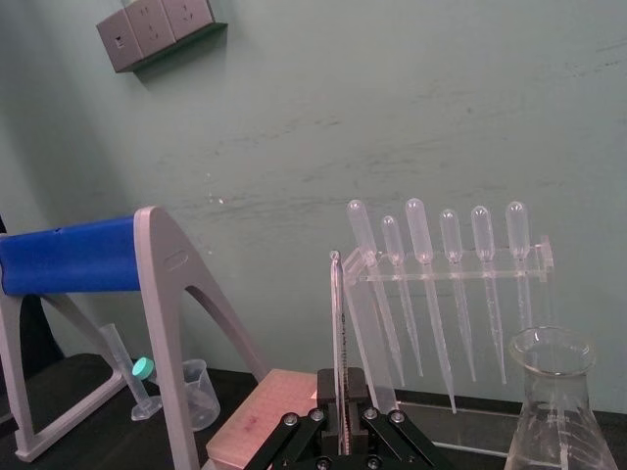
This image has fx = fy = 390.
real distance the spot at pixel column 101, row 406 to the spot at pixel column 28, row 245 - 26.8 centimetres
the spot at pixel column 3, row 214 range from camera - 120.8 centimetres
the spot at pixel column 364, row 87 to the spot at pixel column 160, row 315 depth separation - 25.1 centimetres
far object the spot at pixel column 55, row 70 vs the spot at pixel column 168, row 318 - the spot at pixel column 55, row 70
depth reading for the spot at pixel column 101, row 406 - 55.7 centimetres
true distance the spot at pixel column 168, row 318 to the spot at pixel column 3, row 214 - 123.2 centimetres
